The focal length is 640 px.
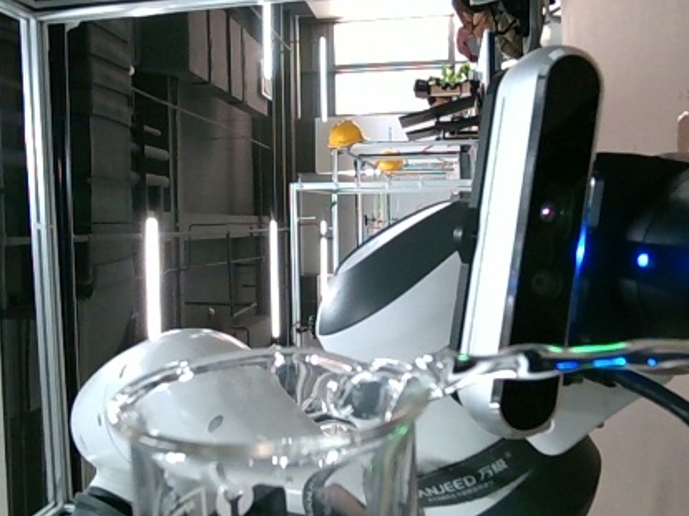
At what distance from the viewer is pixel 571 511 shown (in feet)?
0.85

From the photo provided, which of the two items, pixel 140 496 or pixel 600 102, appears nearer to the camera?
pixel 140 496

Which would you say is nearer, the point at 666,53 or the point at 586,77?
the point at 586,77

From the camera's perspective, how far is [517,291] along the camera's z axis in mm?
162

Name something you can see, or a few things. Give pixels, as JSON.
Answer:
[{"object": "glass cup", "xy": [269, 496]}]

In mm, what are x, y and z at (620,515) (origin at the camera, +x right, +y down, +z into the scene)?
(389, 363, 898)

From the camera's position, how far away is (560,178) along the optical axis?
0.16 meters

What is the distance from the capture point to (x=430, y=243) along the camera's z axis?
0.24 metres

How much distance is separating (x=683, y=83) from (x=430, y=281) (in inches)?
21.32

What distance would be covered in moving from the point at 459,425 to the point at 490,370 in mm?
85

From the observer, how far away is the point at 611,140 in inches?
36.22

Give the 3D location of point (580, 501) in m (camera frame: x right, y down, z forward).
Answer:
(0.096, 0.100, 0.260)

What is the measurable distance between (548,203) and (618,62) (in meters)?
0.83

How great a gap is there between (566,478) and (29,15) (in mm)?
1502

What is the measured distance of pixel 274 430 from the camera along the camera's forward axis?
13.1 centimetres

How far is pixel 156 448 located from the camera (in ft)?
0.31

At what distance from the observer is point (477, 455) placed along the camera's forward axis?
24.8cm

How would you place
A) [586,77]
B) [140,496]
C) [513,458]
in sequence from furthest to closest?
[513,458]
[586,77]
[140,496]
